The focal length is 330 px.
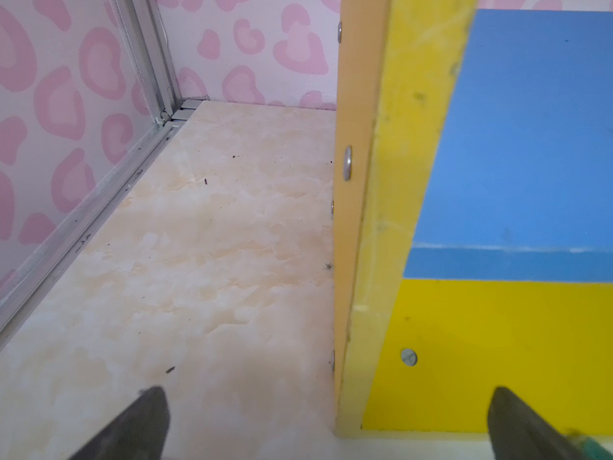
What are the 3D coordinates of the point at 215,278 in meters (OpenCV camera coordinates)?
(-0.066, 0.033, 0.250)

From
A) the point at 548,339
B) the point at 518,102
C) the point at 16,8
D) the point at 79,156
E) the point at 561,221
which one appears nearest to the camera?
the point at 561,221

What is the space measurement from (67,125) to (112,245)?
0.523 ft

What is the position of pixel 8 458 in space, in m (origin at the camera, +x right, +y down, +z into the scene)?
(-0.151, 0.108, 0.182)

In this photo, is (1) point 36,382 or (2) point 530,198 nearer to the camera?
(2) point 530,198

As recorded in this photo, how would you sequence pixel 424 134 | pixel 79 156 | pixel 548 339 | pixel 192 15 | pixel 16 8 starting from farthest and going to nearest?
pixel 192 15 > pixel 79 156 > pixel 16 8 > pixel 548 339 > pixel 424 134

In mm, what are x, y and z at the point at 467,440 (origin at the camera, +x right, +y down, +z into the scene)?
(86, 105, 176)

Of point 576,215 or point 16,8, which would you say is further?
point 16,8

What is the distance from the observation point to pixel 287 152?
35.7 cm

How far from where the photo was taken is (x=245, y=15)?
0.40 metres

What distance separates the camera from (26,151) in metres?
0.31

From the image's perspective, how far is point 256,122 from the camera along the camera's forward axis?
40.0 cm

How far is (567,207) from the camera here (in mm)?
84

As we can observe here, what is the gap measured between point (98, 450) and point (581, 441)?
20.8cm

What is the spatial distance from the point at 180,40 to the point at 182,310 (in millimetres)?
352

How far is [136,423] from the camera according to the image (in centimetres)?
8.4

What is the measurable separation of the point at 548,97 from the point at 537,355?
14.2 centimetres

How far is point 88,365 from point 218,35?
370mm

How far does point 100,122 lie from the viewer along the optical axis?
38.7 centimetres

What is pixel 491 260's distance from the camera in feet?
0.26

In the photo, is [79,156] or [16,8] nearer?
[16,8]

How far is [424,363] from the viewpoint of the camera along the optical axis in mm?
191

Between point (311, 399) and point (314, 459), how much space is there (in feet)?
0.09
